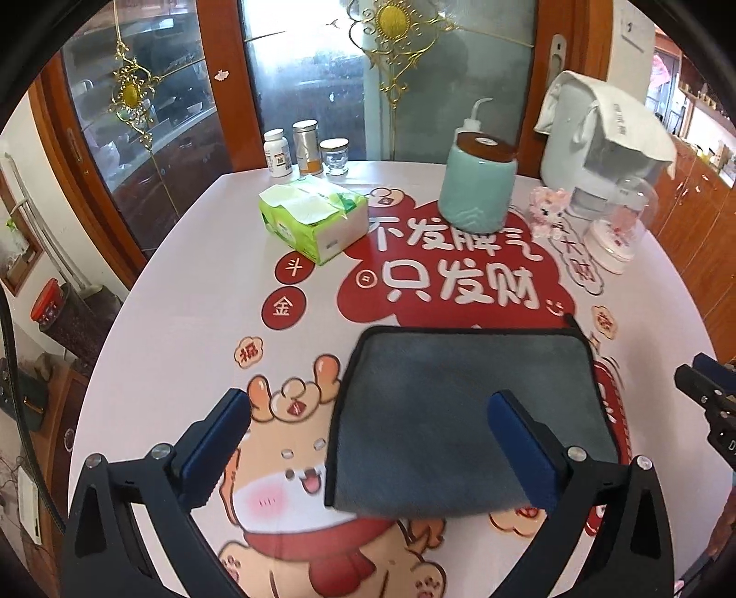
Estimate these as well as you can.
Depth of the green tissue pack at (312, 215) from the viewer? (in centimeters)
Roughly 33.3 centimeters

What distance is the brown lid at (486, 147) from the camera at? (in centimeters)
Roughly 31.2 centimeters

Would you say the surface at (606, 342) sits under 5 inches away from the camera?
No

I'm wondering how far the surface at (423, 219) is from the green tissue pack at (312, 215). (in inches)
Roughly 7.3 inches

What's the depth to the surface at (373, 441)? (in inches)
Roughly 8.9 inches

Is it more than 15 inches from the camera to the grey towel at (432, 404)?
No

